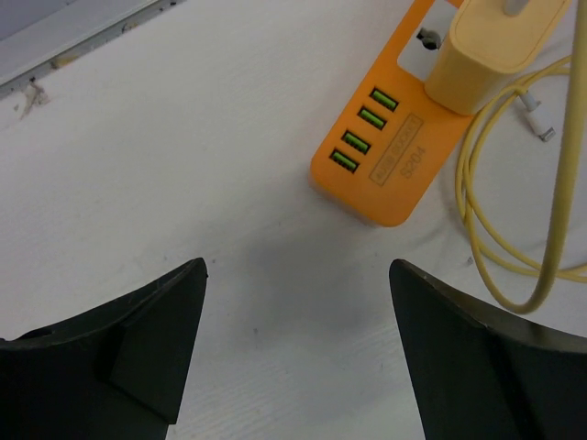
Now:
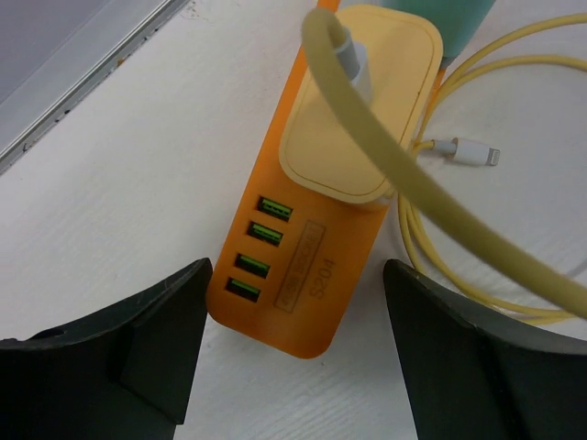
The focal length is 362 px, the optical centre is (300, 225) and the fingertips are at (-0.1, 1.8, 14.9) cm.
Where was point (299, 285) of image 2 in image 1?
[393, 164]
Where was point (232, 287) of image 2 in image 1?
[335, 157]
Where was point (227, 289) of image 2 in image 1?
[330, 158]
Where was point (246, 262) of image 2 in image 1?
[351, 139]
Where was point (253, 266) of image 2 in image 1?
[356, 143]
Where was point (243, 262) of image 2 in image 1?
[349, 139]
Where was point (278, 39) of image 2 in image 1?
out of view
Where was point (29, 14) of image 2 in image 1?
out of view
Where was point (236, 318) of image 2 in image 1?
[334, 184]
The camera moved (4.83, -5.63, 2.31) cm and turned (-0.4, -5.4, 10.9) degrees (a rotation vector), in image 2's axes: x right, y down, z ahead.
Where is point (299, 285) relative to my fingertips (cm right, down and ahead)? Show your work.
Match in image 1: (393, 164)
Lens distortion: small
With the camera's turn undone = (393, 164) rotated by (0.4, 5.4, -10.9) degrees = (416, 139)
Disparity in y = 139 − 285 = -146 px
Pixels from centre = 139 − 225 = -86 px
Depth = (focal length × move down − pixels from centre × move ahead) / disparity = (362 × (-5.63) − (-86) × 2.31) / (-146) = (-2038.06 − (-198.66)) / (-146) = -1839.4 / (-146) = 12.6 cm
Right of the camera = (x − centre x) × depth / focal length = (299 − 300) × 12.6 / 362 = 0.0 cm
Down from the camera = (y − centre y) × depth / focal length = (285 − 225) × 12.6 / 362 = 2.1 cm
Offset = (right, down, depth) − fingertips = (0.0, 2.1, 12.6) − (-0.1, 1.8, 14.9) = (0.1, 0.3, -2.3) cm
Between the fingers? maybe
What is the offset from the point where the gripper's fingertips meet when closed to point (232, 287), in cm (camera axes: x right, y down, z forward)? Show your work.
Match in image 1: (335, 157)
Lens distortion: small
With the camera's turn undone = (335, 157) rotated by (0.4, 5.4, -10.9) degrees = (356, 145)
Disparity in y = 145 − 287 = -142 px
Pixels from centre = 145 − 225 = -80 px
Depth = (focal length × move down − pixels from centre × move ahead) / disparity = (362 × (-5.63) − (-80) × 2.31) / (-142) = (-2038.06 − (-184.8)) / (-142) = -1853.26 / (-142) = 13.1 cm
Right of the camera = (x − centre x) × depth / focal length = (232 − 300) × 13.1 / 362 = -2.5 cm
Down from the camera = (y − centre y) × depth / focal length = (287 − 225) × 13.1 / 362 = 2.2 cm
Offset = (right, down, depth) − fingertips = (-2.5, 2.2, 13.1) − (-0.1, 1.8, 14.9) = (-2.4, 0.4, -1.8) cm
Between the fingers? maybe
